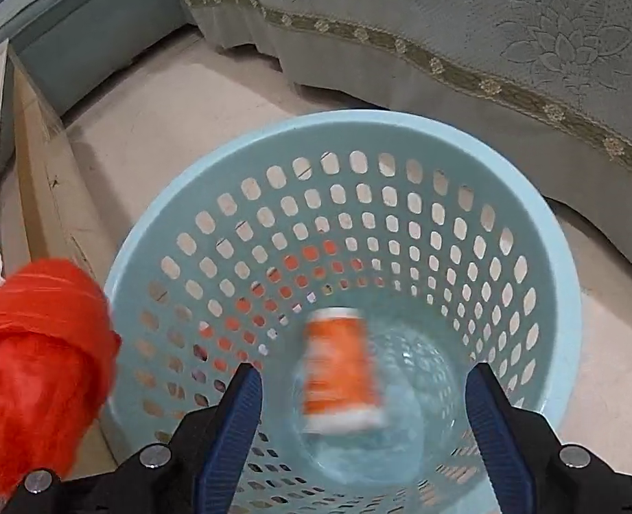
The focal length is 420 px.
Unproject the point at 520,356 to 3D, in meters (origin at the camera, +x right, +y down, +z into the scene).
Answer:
(0.114, 0.056, 0.214)

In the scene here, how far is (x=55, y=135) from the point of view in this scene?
776 millimetres

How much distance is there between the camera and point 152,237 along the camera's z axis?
267mm

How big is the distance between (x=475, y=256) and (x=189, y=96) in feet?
3.011

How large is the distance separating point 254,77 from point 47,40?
2.124ft

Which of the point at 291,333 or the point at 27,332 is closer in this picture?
the point at 27,332

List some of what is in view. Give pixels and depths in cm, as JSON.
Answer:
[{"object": "orange cup", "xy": [338, 378], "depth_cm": 38.0}, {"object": "blue basket", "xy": [565, 320], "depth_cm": 16.7}]

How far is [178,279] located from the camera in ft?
0.956

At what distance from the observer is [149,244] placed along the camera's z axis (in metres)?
0.265

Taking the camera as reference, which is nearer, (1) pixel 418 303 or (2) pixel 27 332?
(2) pixel 27 332

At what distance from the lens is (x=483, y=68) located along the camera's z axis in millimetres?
439

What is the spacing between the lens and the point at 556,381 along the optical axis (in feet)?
0.505

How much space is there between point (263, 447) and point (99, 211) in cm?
70.6

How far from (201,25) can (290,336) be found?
962 mm

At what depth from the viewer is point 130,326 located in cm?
24.5

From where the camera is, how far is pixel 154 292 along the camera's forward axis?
10.69 inches

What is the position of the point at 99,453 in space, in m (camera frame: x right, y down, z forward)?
(-0.111, 0.094, 0.174)

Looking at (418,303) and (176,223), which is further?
(418,303)
